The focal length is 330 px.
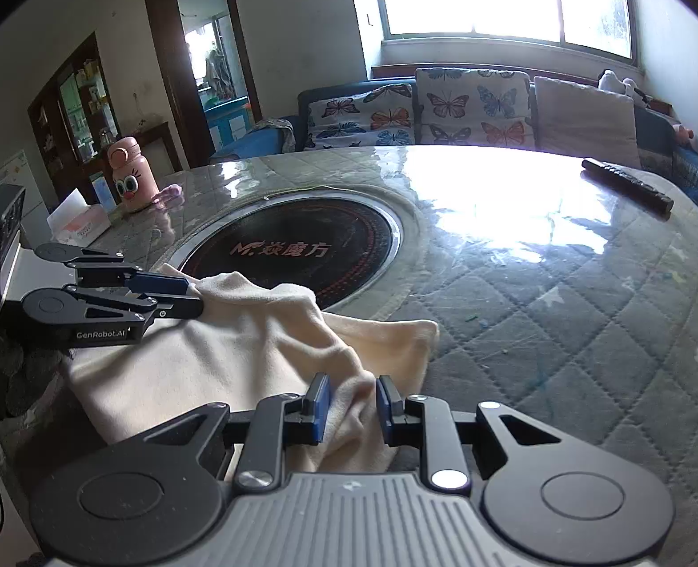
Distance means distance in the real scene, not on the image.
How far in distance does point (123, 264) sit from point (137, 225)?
0.325 metres

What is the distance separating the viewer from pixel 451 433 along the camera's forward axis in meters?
0.070

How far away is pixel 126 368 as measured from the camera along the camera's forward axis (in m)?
0.172

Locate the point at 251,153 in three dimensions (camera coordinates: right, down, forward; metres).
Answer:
(-0.479, -0.650, 1.498)

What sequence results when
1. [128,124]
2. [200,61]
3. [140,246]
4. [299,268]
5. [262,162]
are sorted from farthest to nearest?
[200,61] > [128,124] > [262,162] > [140,246] > [299,268]

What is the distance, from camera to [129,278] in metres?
0.230

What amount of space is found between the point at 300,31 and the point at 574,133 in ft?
5.558

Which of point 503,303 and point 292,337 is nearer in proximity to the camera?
point 292,337

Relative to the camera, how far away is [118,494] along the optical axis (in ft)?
0.135

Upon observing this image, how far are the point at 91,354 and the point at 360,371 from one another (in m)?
0.207

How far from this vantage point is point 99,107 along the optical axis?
240.9 centimetres

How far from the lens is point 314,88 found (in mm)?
1854

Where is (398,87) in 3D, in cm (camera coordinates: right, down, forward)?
(26.2, -106.1, 154.4)

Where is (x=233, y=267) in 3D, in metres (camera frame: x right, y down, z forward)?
(-0.115, -0.017, 0.316)

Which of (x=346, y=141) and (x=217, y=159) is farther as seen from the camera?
(x=346, y=141)

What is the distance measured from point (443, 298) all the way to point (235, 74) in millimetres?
4506

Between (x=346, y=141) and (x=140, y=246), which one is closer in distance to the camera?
(x=140, y=246)

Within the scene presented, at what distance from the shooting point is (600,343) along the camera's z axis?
17.1 cm

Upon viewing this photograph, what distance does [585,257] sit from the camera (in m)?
0.242

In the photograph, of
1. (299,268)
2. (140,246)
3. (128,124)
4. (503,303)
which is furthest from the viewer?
(128,124)

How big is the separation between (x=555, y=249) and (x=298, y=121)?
6.176 ft

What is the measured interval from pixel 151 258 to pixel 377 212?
0.286m

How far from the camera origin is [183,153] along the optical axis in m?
2.457
